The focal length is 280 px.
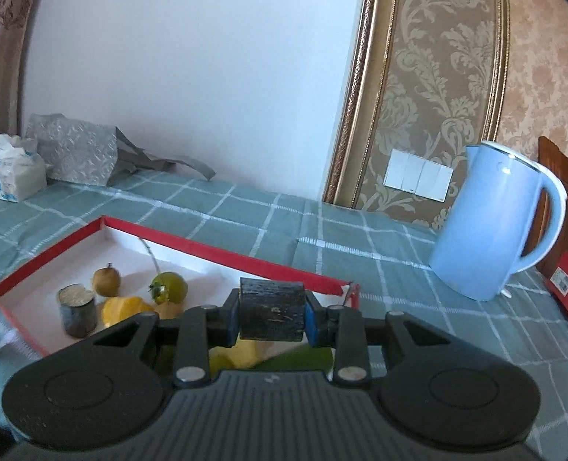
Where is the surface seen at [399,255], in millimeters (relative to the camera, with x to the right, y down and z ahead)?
(192, 41, 430)

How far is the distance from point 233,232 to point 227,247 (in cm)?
4.3

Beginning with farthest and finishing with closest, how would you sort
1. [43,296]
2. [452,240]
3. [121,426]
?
[452,240] > [43,296] > [121,426]

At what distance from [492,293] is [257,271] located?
14.77 inches

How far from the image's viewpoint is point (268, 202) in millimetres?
516

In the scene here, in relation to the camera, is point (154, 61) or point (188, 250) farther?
point (154, 61)

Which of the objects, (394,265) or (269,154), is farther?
(269,154)

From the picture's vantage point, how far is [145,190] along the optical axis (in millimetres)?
463

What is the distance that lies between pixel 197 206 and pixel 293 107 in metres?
0.37

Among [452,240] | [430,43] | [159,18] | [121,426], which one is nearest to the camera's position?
[121,426]

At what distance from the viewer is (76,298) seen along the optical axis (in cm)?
17.5

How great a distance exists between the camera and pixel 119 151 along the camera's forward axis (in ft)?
1.44

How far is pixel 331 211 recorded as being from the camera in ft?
1.80

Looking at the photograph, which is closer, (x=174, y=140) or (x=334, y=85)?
(x=334, y=85)

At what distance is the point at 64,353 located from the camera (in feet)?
0.16

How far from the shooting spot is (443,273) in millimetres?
383

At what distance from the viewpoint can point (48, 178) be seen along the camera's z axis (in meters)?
0.42

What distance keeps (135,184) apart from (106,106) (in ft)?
1.42

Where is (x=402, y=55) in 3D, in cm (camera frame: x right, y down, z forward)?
(26.7, -38.5, 48.2)

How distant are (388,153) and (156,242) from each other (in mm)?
517

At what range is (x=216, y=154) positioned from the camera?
71.2 cm

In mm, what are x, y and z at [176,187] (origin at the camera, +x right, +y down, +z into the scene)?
(-207, -84, 502)

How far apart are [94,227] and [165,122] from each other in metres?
0.51
